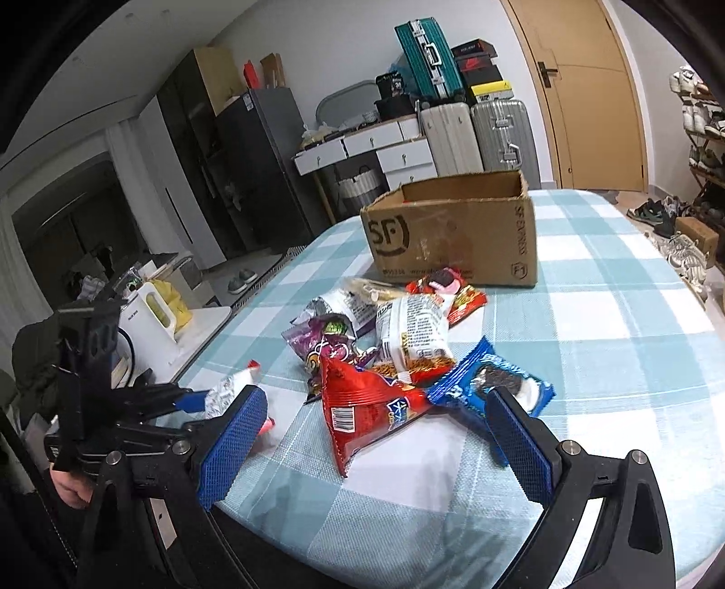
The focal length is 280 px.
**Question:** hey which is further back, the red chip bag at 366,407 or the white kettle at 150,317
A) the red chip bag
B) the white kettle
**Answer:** B) the white kettle

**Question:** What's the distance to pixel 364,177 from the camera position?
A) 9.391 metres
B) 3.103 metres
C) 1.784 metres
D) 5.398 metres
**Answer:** C) 1.784 metres

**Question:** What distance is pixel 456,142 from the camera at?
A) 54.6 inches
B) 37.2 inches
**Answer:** A) 54.6 inches

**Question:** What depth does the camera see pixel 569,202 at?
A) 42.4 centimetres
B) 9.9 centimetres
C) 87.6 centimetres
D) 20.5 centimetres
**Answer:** A) 42.4 centimetres

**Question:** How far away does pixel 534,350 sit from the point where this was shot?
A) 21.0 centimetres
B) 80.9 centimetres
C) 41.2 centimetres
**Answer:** A) 21.0 centimetres

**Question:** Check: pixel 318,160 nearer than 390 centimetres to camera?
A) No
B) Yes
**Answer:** B) Yes

